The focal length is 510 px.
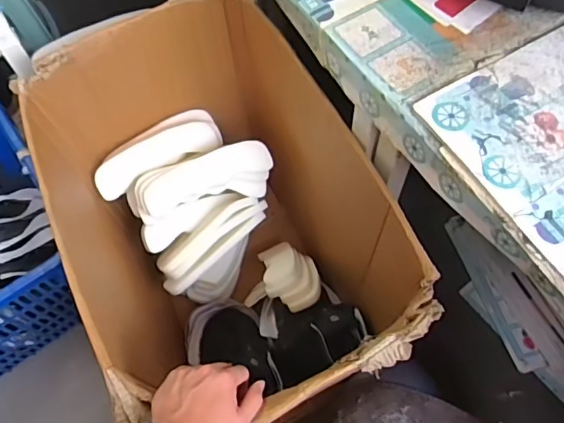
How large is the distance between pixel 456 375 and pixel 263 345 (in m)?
0.49

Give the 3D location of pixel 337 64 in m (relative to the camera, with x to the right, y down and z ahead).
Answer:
(0.072, -0.192, 0.669)

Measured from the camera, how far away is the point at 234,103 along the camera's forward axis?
46.52 inches

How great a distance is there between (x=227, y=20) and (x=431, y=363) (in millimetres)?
911

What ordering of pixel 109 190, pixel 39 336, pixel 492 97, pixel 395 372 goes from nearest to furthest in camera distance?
1. pixel 492 97
2. pixel 395 372
3. pixel 109 190
4. pixel 39 336

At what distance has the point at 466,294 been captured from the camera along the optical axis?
4.265 feet

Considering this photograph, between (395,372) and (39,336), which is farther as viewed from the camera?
(39,336)

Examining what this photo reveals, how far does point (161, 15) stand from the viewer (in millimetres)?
924

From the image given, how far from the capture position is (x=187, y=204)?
1070 millimetres

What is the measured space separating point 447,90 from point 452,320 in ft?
2.69

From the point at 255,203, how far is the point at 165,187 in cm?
20.1

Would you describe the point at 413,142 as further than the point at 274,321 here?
No

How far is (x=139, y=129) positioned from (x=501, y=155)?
0.78 meters

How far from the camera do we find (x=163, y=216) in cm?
105.4

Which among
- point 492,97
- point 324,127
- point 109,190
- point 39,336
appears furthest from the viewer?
point 39,336

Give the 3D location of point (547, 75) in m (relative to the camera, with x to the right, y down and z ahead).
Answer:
(0.313, -0.160, 0.604)

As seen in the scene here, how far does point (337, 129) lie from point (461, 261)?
27.58 inches

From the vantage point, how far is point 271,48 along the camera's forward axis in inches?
35.73

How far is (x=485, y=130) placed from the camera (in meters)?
0.56

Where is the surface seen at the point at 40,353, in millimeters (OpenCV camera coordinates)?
(-593, 347, 1250)

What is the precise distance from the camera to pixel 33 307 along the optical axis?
1.04m

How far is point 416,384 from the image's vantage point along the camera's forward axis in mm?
655

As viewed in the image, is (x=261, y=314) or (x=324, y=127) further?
(x=261, y=314)
